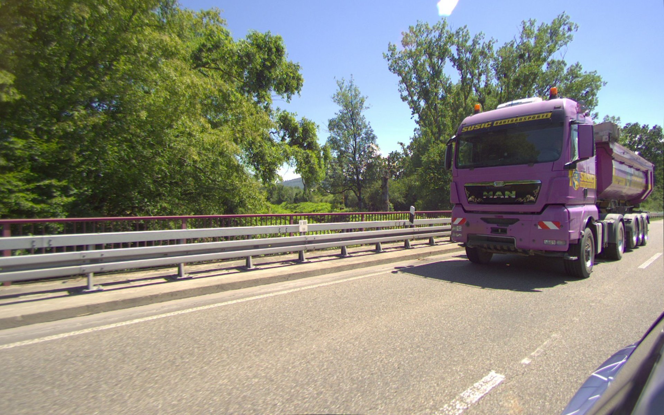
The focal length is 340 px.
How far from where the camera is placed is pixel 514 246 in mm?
7261

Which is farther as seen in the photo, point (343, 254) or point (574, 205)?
point (343, 254)

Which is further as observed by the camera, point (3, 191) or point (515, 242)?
point (3, 191)

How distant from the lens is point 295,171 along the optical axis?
1485 cm

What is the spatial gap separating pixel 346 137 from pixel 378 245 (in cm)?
4839

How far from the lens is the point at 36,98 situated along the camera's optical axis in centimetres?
889

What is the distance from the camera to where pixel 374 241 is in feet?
29.4

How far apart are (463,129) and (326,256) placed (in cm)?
442

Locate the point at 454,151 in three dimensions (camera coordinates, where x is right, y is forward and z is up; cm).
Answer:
(310, 837, 122)

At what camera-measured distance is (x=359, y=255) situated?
28.5 feet

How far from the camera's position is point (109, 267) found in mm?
5116

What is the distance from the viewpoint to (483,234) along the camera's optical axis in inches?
301

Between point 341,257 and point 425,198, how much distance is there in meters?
55.8

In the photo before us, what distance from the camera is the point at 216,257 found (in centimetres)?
615

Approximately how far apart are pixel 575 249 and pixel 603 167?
353 cm

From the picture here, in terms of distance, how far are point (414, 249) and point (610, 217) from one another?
541cm

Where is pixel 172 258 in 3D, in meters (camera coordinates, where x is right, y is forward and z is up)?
(-2.57, 5.67, -0.88)

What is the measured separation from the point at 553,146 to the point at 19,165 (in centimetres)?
1238

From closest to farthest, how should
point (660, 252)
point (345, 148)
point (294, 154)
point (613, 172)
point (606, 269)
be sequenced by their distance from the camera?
point (606, 269), point (613, 172), point (660, 252), point (294, 154), point (345, 148)

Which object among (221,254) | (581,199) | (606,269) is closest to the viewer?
(221,254)

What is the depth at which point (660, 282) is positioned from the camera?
6.55 m

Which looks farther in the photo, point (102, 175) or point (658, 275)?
point (102, 175)

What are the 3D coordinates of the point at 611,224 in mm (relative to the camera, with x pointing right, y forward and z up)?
(7340, 8876, -514)
